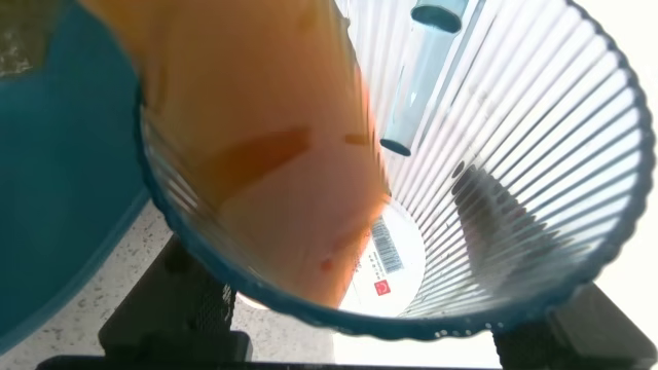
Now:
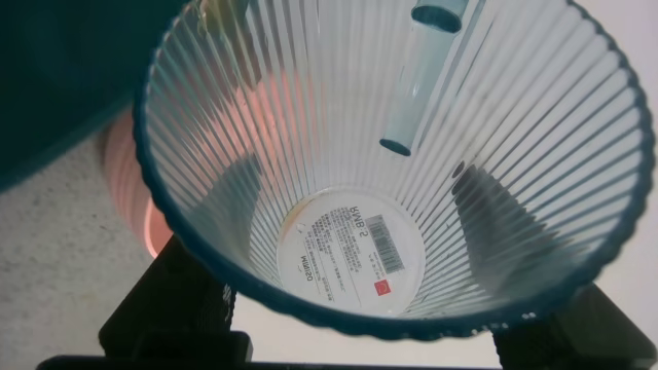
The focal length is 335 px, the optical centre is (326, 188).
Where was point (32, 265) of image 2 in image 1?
hidden
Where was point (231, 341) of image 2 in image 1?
on the gripper
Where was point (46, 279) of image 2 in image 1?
hidden
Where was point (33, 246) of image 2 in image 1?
hidden
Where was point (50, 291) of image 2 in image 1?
hidden
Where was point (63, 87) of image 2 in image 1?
[112, 183]
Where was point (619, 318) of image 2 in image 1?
on the gripper
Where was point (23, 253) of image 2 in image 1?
hidden
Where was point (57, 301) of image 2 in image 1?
hidden
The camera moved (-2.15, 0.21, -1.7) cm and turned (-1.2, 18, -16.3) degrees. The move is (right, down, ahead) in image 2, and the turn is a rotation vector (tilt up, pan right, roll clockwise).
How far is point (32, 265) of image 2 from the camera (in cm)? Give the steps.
Same point in image 1: hidden, so can't triangulate
Depth ≈ 21.6 cm
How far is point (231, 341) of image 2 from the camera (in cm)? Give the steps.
Same point in image 1: it moves with the camera, so can't triangulate
Depth ≈ 6.6 cm
